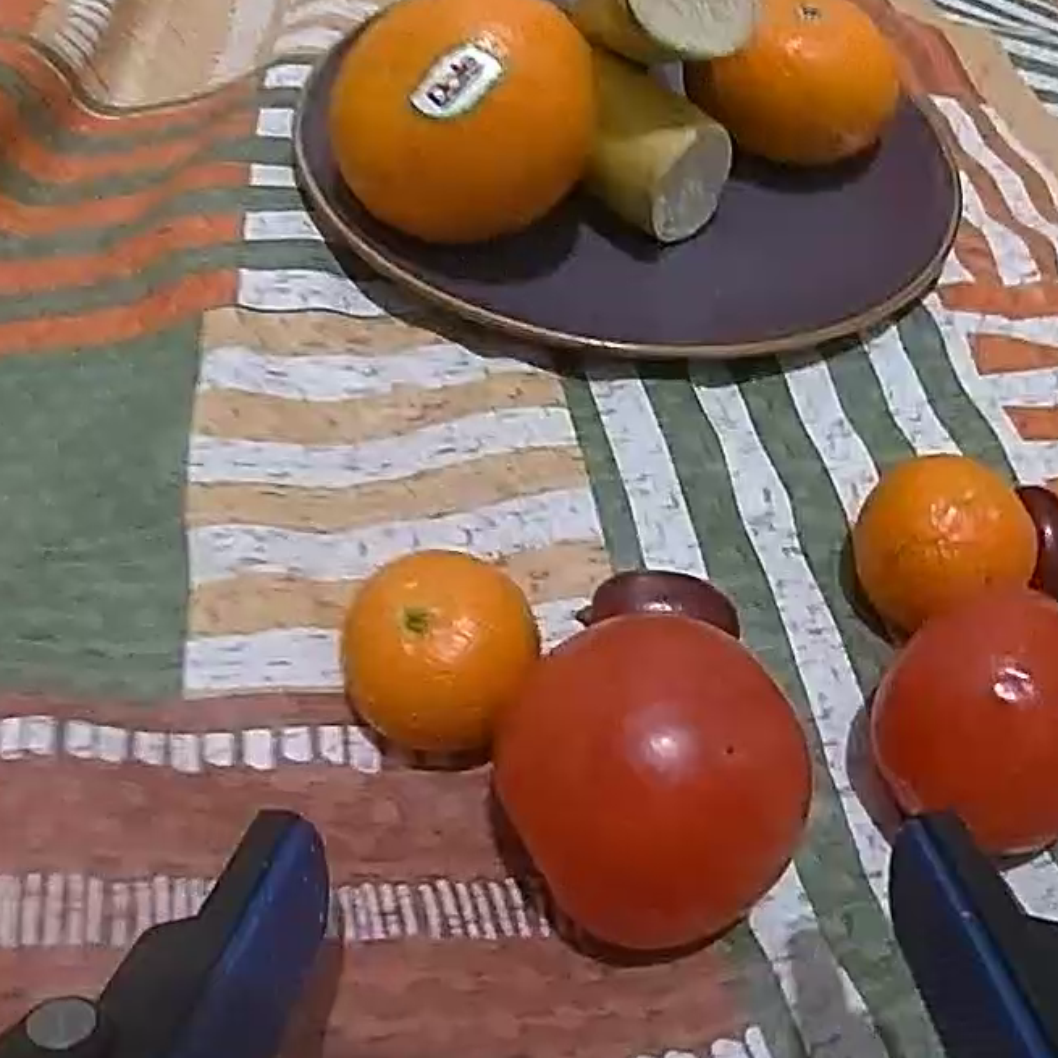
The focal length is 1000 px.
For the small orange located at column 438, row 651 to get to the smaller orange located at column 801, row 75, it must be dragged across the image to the right.
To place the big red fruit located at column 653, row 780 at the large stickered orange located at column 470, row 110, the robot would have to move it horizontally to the left in the image.
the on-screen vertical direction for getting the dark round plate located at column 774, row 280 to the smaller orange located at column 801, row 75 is up
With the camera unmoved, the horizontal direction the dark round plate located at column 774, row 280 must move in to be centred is left.
